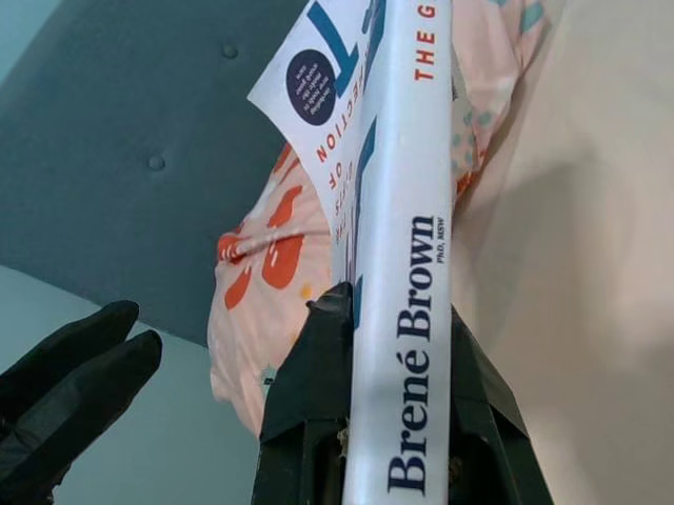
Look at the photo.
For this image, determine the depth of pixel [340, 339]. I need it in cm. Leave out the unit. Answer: 7.8
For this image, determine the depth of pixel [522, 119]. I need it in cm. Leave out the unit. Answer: 46.1
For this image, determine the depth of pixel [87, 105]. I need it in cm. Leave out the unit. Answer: 62.4
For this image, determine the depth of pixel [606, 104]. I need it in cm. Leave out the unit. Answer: 38.1
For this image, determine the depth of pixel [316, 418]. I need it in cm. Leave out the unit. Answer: 6.5
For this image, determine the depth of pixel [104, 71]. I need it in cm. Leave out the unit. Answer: 63.0
